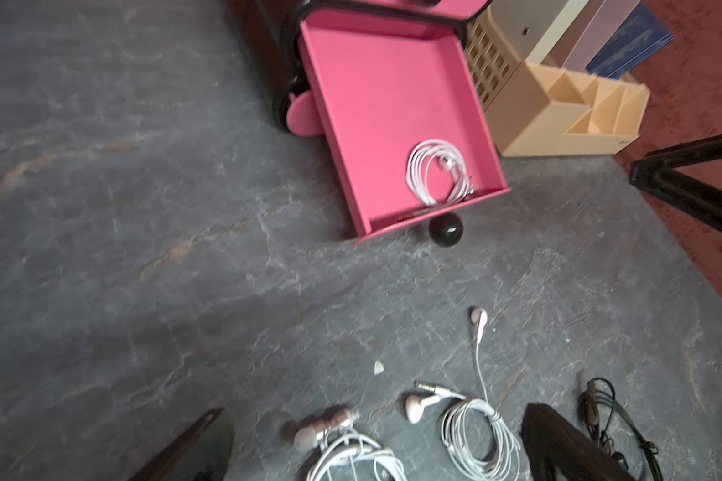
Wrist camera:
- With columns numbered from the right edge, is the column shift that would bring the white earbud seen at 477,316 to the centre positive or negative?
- positive
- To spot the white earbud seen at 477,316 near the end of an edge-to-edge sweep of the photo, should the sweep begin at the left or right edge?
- left
